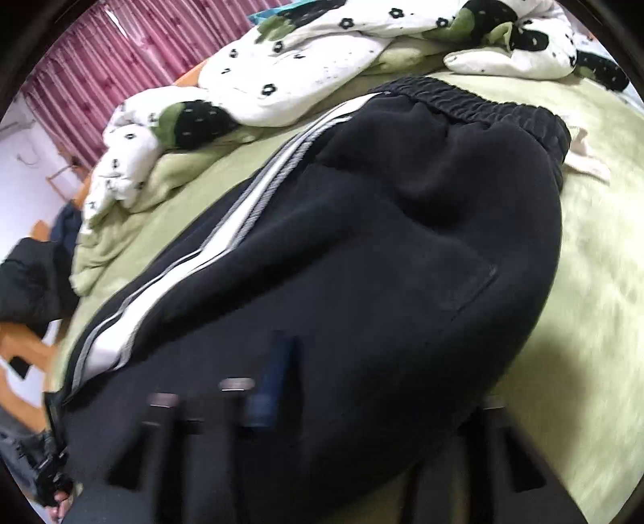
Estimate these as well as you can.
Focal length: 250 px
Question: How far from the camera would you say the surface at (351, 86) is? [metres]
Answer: Maybe 0.310 metres.

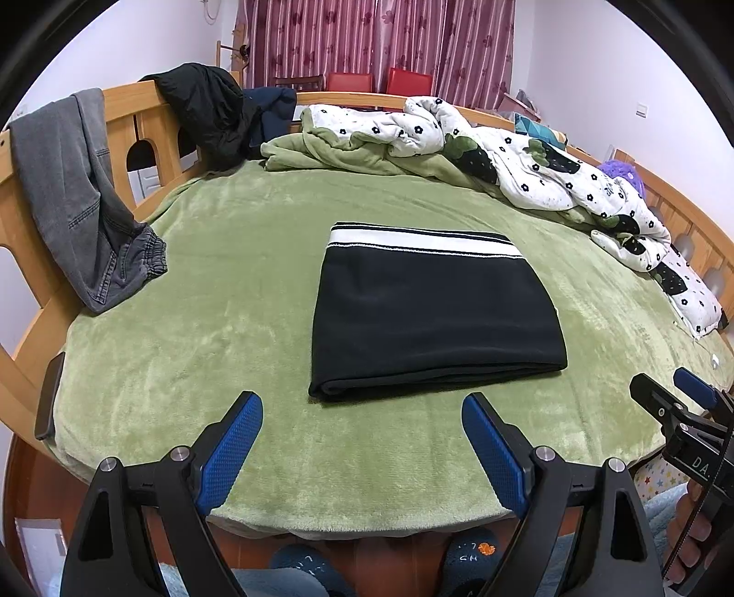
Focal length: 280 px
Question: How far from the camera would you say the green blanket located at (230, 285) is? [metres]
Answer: Maybe 0.398 metres.

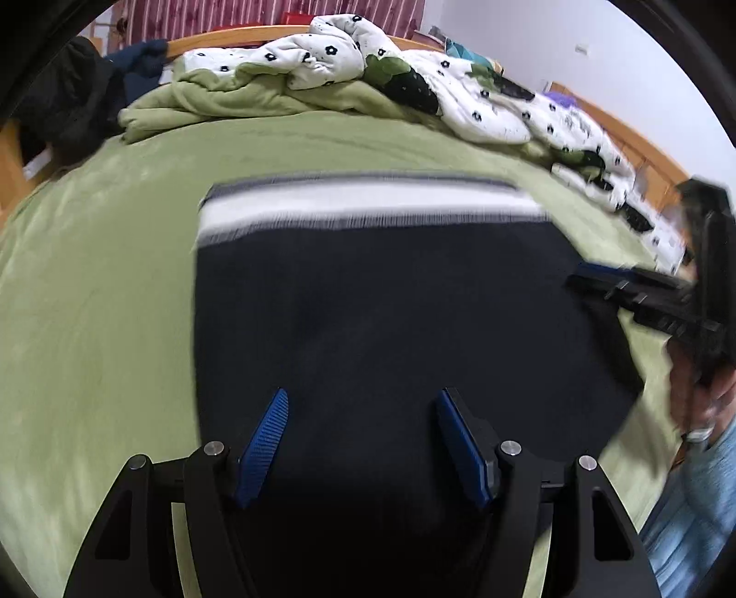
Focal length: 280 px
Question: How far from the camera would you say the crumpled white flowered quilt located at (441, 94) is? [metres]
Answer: Maybe 0.498 metres.

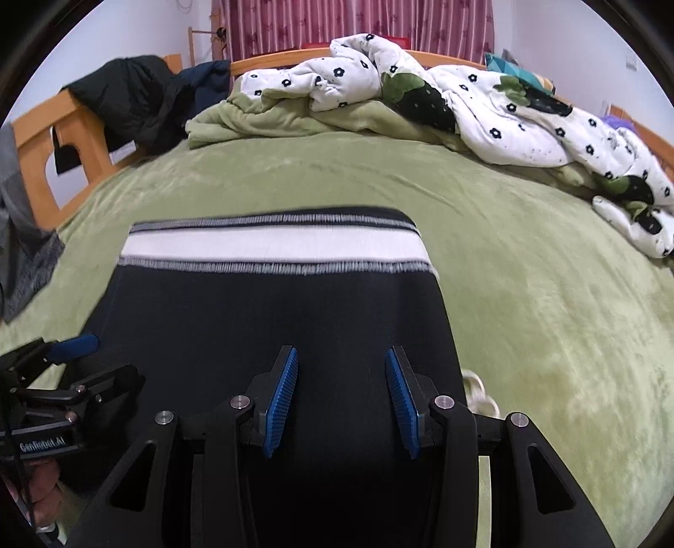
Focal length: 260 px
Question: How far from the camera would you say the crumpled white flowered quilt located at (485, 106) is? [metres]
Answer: Maybe 0.416 metres.

